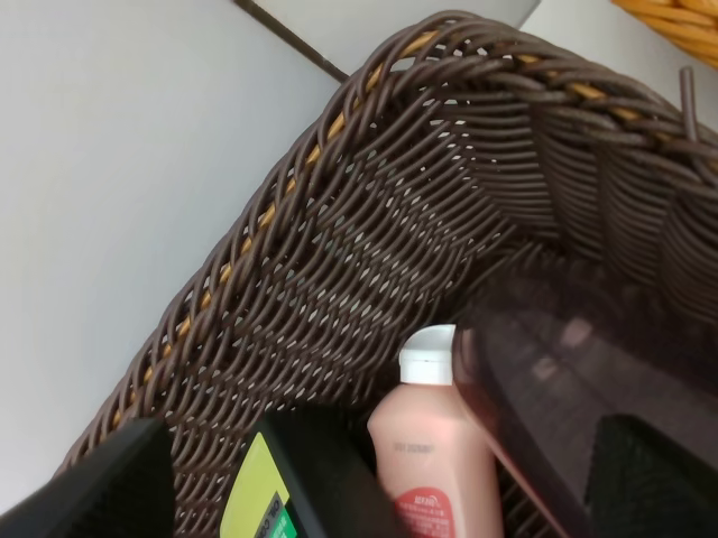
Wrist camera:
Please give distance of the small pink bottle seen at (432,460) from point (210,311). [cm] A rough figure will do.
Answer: Roughly 9cm in a straight line.
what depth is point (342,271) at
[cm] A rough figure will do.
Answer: Maybe 23cm.
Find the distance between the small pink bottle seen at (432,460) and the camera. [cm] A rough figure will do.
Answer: Roughly 22cm.
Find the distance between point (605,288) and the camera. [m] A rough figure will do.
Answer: Around 0.23m.
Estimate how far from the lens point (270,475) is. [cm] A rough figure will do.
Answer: Somewhere near 23cm.
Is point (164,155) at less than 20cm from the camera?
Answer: nope
